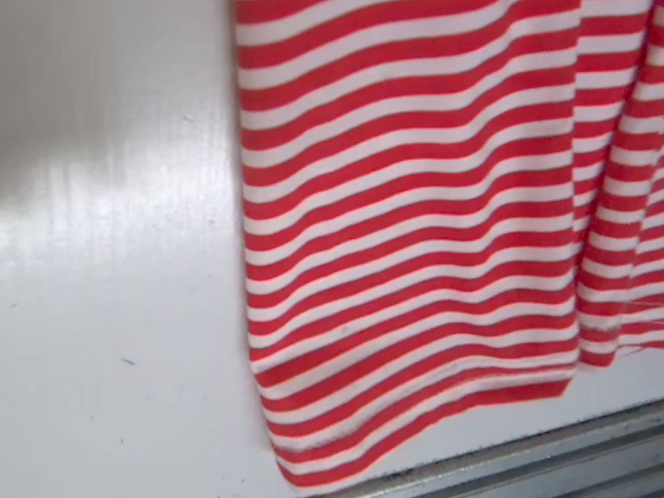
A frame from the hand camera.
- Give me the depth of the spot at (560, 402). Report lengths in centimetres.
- 27.4 centimetres.
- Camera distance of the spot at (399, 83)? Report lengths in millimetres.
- 159 millimetres.
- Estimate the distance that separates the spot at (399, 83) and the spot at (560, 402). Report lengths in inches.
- 6.7 inches.
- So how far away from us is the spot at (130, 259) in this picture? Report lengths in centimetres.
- 14.5 centimetres.
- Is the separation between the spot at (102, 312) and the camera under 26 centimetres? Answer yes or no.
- Yes.
